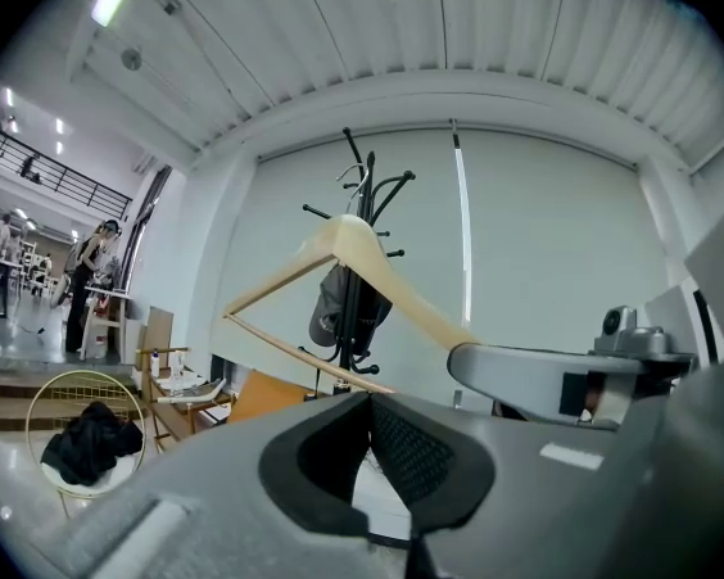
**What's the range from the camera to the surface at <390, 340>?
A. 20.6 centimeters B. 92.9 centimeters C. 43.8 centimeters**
B.

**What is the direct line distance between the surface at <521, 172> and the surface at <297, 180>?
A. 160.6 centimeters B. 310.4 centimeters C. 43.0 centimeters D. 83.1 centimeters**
A.

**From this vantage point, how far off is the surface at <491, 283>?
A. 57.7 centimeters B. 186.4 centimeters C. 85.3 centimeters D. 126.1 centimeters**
C.

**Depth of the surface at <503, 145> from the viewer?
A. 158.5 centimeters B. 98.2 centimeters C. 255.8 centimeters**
B.

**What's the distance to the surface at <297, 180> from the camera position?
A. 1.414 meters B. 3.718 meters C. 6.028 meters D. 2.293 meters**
A.

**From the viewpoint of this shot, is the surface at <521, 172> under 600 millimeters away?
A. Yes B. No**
B.

